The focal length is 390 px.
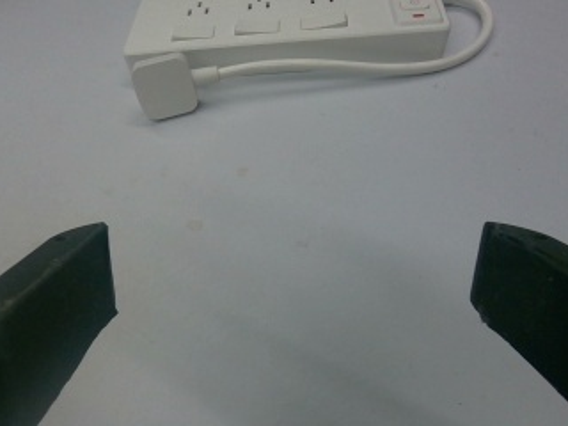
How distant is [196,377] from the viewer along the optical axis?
15.9 centimetres

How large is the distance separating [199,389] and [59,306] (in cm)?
10.4

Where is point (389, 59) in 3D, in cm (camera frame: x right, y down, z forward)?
(6.7, -9.9, 25.3)

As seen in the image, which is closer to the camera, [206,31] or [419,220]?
[419,220]

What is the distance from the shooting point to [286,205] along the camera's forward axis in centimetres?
20.6

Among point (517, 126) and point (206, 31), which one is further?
point (206, 31)

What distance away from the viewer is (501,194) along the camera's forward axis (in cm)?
20.2

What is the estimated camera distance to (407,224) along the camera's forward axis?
0.641 ft

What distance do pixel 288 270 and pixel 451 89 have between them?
157 mm

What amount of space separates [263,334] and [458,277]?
91 mm

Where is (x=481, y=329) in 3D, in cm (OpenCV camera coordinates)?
(8.2, 4.8, 16.6)

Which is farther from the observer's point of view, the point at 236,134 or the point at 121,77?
the point at 121,77

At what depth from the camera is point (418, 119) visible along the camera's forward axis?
233 millimetres

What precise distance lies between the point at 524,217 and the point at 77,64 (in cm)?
31.6

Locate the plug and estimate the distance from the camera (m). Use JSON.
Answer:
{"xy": [165, 86], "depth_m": 0.232}

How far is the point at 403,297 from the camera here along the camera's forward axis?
0.175m

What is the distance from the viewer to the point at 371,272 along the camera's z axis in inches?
7.17

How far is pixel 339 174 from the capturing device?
0.215 meters
